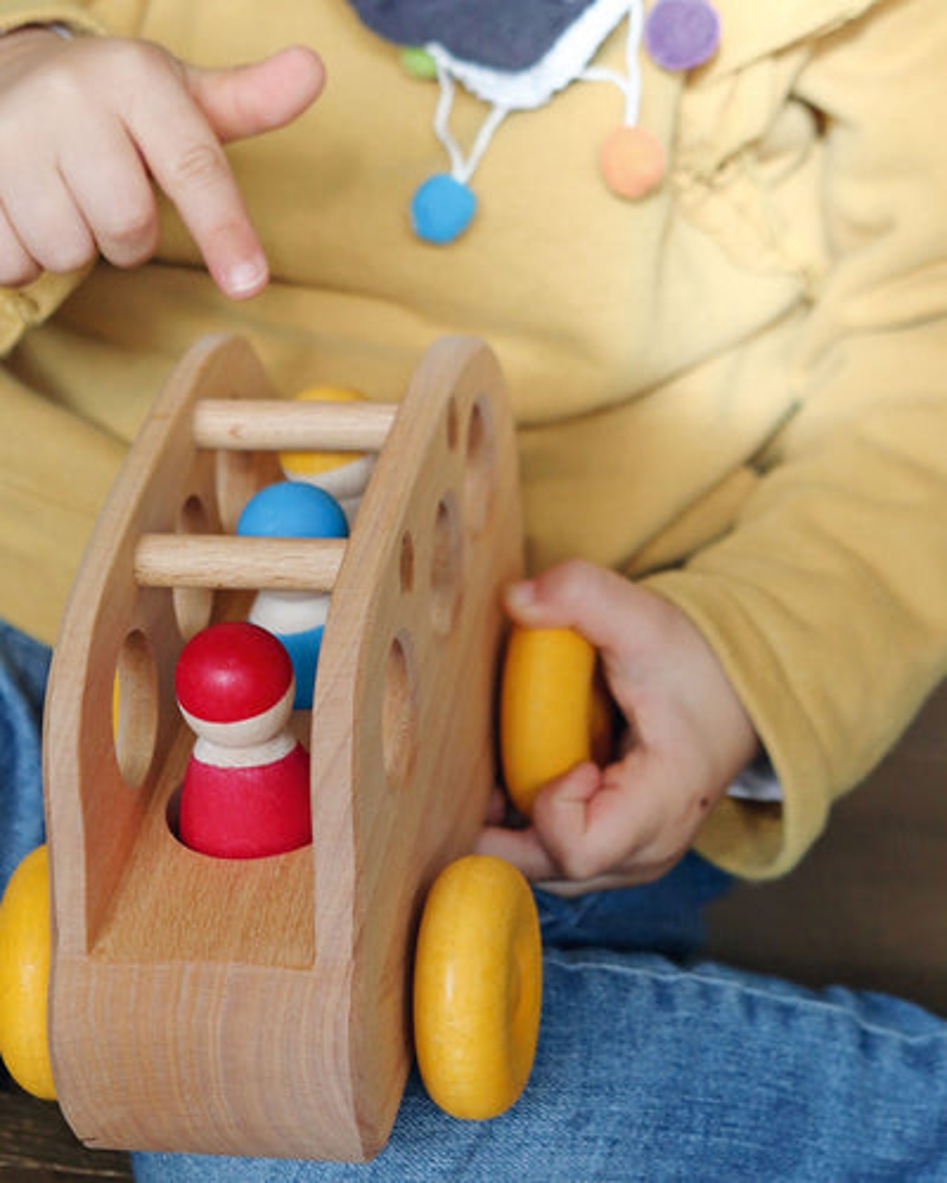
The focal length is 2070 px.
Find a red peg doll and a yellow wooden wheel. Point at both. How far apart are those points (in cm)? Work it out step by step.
Red peg doll: pixel (242, 746), depth ≈ 43.5 cm
Yellow wooden wheel: pixel (477, 987), depth ≈ 42.7 cm
Difference across the image ≈ 6.9 cm
Depth difference = 43.5 - 42.7 = 0.8 cm
Distance = √(difference across the image² + depth difference²) = √(6.9² + 0.8²) = 6.9 cm
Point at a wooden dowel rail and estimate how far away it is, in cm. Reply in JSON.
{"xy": [240, 561], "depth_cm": 43.2}
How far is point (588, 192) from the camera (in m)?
0.583
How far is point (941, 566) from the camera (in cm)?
57.5
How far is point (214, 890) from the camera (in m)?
0.428
